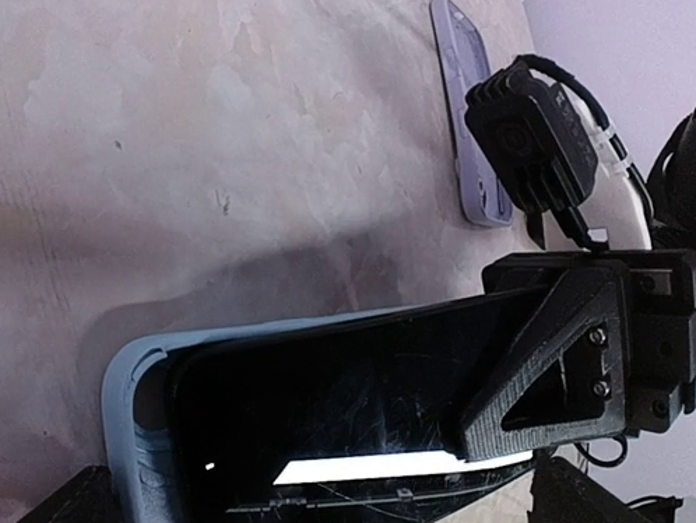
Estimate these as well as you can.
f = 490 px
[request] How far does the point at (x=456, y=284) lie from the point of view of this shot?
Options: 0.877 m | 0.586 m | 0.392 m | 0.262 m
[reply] 0.262 m
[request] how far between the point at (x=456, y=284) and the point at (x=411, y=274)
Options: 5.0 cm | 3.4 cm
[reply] 5.0 cm
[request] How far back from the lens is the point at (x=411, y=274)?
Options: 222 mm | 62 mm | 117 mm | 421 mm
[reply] 222 mm
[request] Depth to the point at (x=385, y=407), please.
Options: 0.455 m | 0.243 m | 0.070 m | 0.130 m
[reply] 0.130 m
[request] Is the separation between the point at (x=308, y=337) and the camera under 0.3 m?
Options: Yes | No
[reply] Yes
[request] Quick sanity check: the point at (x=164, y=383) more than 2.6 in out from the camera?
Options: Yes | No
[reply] Yes
